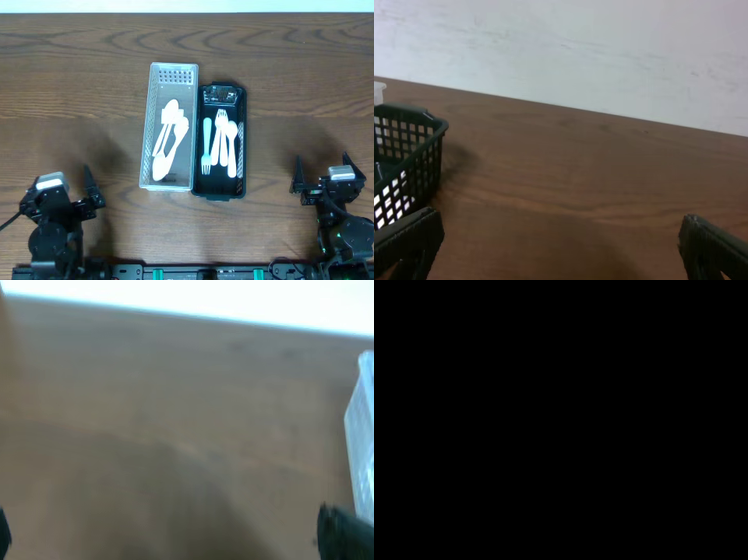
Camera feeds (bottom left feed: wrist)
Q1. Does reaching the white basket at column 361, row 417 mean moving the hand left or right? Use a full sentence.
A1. Measured against the claw, the white basket at column 361, row 417 lies right.

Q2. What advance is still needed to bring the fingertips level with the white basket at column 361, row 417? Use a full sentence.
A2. Along the gripper's pointing direction, the white basket at column 361, row 417 lies ahead of the fingertips by 237 millimetres.

